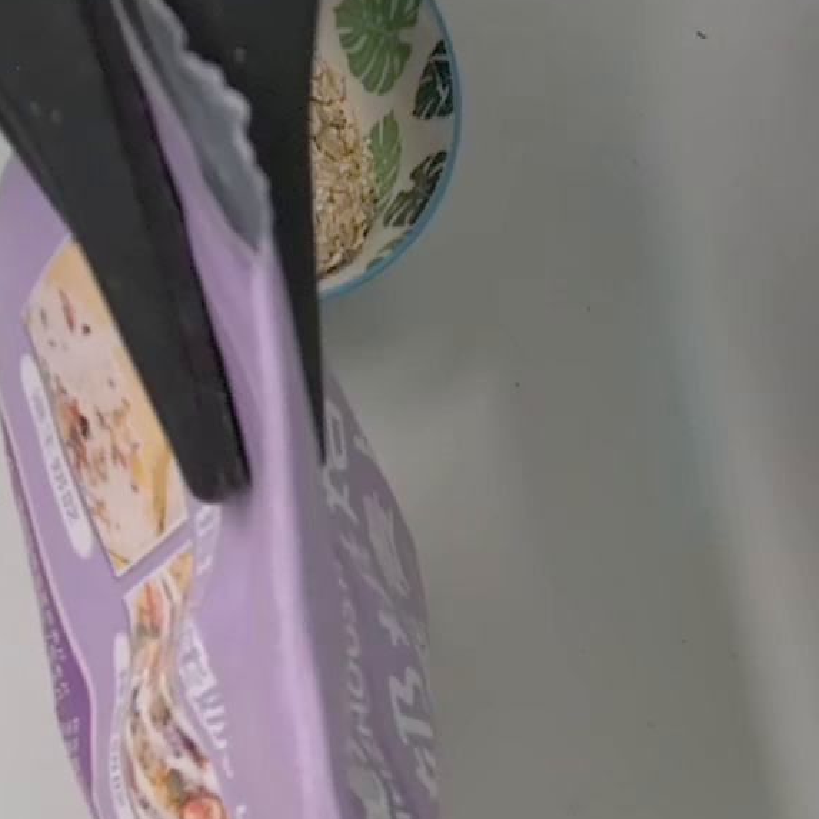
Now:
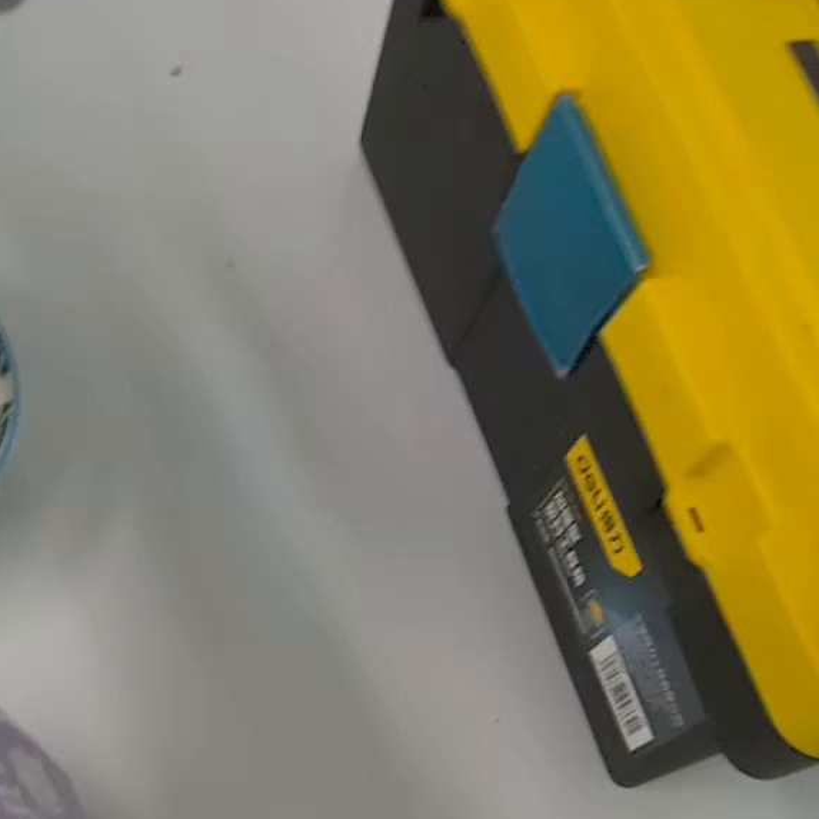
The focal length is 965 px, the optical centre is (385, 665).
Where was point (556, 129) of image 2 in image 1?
out of view
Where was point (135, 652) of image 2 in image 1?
[497, 494]
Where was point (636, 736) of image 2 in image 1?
out of view
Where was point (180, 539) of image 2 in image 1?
[575, 371]
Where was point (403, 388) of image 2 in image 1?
out of view
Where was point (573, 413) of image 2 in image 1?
out of view
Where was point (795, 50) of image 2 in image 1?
out of view
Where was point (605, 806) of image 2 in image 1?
out of view
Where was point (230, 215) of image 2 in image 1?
out of view
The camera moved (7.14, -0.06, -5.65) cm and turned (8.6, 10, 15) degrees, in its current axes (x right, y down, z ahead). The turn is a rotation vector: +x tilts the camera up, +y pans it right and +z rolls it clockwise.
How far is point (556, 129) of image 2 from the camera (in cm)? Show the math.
Match in image 1: out of view, so can't triangulate
Estimated depth ~ 31.6 cm
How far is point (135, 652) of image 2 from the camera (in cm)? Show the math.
Match in image 1: (497, 494)
Lens distortion: small, but non-square pixels can throw off triangulation
Estimated depth ~ 38.0 cm
